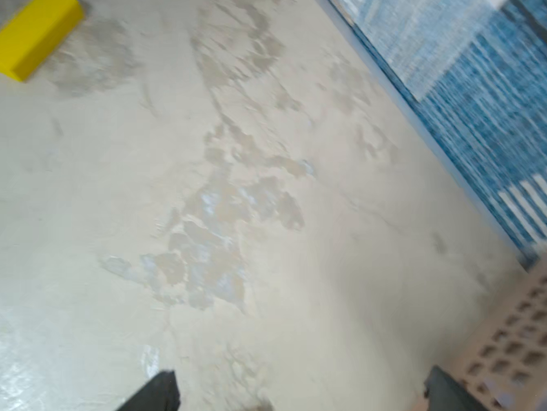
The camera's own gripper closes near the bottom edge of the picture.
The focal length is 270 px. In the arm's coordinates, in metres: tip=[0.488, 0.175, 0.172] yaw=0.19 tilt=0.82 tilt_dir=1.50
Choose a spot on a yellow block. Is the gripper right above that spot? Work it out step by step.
Yellow block: at (27, 38)
Spot straight below the gripper: (256, 356)
Gap right in the image ≈ -0.222 m
Gap up in the image ≈ 0.248 m
Image right, in the arm's axes = (cos(yaw), sin(yaw)) = (cos(0.19), sin(0.19)) = (0.982, 0.189)
Image up, in the arm's axes = (-sin(yaw), cos(yaw)) = (-0.189, 0.982)
Move = gap right × image right + gap up × image up = -0.222 × (0.982, 0.189) + 0.248 × (-0.189, 0.982) = (-0.265, 0.202) m
Goal = tip + move = (0.488, 0.175) + (-0.265, 0.202) = (0.223, 0.377) m
Length of the move = √((-0.265)² + 0.202²) = 0.333 m
Lined up (within 0.02 m)? 0.333 ≥ 0.02, so no
